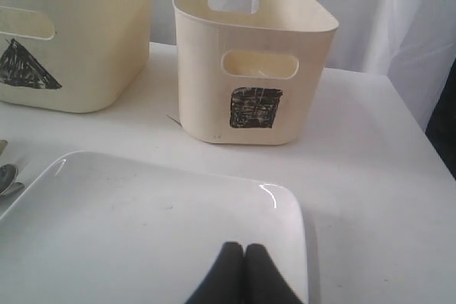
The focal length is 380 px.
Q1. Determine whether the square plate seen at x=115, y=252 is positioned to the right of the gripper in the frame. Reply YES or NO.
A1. NO

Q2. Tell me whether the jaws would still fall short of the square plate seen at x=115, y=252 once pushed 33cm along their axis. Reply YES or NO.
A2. NO

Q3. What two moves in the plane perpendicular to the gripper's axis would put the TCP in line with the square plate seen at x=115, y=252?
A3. left 10.0cm; down 9.7cm

